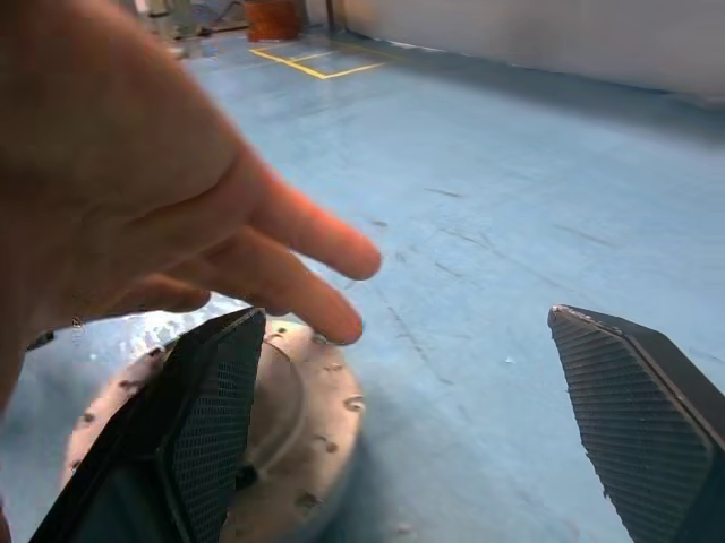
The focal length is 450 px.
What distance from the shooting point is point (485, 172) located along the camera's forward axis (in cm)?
36.3

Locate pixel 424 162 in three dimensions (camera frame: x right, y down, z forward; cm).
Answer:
(5.8, -9.7, 39.2)

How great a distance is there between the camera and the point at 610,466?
7.9cm

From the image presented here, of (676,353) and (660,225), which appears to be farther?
(660,225)

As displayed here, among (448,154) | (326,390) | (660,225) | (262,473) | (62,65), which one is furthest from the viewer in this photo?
(448,154)

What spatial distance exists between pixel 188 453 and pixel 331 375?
96mm

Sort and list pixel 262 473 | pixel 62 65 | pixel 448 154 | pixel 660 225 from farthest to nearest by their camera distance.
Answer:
pixel 448 154
pixel 660 225
pixel 262 473
pixel 62 65

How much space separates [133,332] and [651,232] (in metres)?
0.31

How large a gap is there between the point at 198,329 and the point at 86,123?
4.0cm

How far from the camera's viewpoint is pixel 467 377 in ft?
0.64

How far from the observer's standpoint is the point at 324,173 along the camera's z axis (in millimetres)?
389

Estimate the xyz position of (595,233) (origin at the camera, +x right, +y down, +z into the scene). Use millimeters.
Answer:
(148, -25, 279)

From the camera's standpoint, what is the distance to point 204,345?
0.259 ft

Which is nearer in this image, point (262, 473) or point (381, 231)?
point (262, 473)

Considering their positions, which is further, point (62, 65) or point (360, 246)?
point (360, 246)

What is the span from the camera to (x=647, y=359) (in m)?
0.07

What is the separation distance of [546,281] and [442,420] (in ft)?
0.36

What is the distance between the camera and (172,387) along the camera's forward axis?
0.07m

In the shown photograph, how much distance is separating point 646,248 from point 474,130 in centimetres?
22.8

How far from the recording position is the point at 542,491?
0.502 feet

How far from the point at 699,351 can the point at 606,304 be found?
0.140 feet

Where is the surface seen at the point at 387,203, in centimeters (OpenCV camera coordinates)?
(2.2, -5.2, 33.5)

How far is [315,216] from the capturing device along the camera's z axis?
0.14 m
